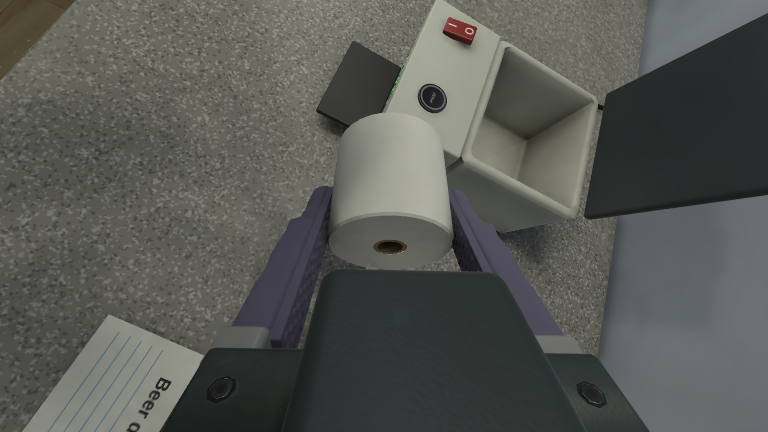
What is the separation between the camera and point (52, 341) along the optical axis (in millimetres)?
214

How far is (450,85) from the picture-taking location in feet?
0.780

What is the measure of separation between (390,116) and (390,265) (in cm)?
7.7

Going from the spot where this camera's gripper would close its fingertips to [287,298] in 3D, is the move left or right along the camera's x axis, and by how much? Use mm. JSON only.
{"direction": "left", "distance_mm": 31}

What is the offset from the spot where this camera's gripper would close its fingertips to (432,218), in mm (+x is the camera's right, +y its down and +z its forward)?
(17, 9, -47)

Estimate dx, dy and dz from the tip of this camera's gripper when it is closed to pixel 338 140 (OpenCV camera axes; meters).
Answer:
(-0.049, -0.069, 0.136)

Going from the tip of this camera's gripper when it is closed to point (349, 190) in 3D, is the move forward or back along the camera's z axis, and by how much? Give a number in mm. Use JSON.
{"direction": "back", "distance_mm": 38}

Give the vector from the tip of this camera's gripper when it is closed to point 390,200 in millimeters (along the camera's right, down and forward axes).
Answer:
(0, 2, -49)

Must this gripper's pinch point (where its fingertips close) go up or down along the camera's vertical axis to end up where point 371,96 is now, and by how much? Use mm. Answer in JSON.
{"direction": "up", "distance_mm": 110}

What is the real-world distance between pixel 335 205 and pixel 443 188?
50 millimetres

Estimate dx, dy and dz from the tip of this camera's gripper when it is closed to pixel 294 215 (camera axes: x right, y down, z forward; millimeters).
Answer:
(-86, 8, 109)

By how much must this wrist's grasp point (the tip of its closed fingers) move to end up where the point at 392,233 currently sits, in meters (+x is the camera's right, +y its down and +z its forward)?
(0.001, 0.016, -0.038)

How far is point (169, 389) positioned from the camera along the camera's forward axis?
0.740 feet

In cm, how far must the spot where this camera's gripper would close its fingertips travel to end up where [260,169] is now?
16.4

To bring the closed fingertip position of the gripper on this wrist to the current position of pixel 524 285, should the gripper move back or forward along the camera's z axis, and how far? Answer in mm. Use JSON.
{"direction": "back", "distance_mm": 72}

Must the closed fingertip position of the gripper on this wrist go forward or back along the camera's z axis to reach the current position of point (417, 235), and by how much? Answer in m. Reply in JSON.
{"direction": "back", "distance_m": 0.037}

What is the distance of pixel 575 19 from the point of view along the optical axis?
44.5 cm

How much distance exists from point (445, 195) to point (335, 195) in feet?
0.168

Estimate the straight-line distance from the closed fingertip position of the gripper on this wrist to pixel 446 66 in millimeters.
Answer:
141

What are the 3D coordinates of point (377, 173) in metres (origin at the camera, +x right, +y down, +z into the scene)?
(-0.003, -0.018, 0.128)
